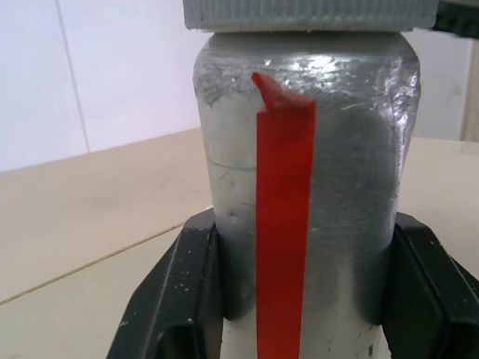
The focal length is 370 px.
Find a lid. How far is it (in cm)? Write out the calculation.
Pixel: (311, 0)
Opposite edges: (183, 3), (437, 3)
Span in the image = 437 - 183 = 254 px
Real span ~ 4.3 cm
Distance = focal length * real span / span in the image = 370 * 4.3 / 254 = 6.3 cm
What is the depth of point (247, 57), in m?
0.062
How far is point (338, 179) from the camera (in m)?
0.064
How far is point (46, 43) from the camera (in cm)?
54.7
